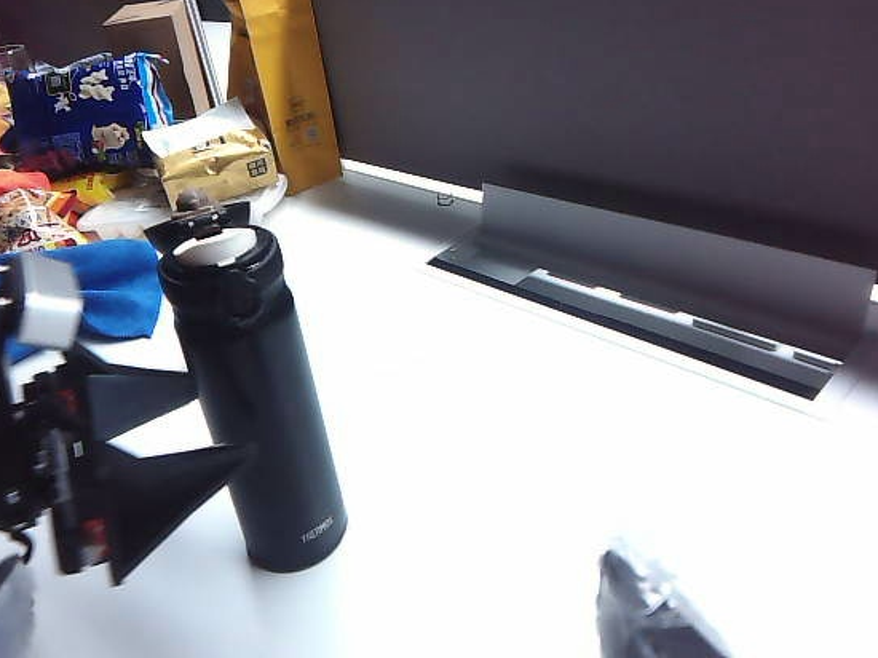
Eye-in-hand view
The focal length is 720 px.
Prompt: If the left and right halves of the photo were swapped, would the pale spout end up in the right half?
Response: yes

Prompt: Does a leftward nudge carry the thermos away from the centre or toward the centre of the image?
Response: away from the centre

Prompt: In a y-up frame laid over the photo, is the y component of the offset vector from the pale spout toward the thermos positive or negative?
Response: negative

